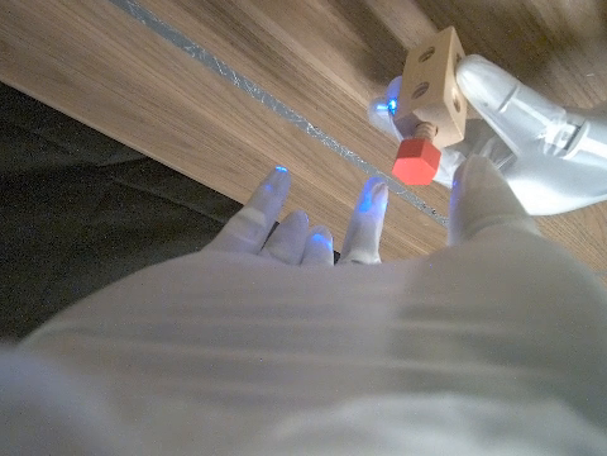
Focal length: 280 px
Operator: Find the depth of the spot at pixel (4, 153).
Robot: Depth: 440 mm.
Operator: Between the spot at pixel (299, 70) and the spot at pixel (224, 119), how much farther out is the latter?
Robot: The gap is 89 mm.
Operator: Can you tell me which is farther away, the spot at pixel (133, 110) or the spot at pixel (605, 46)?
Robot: The spot at pixel (133, 110) is deeper.
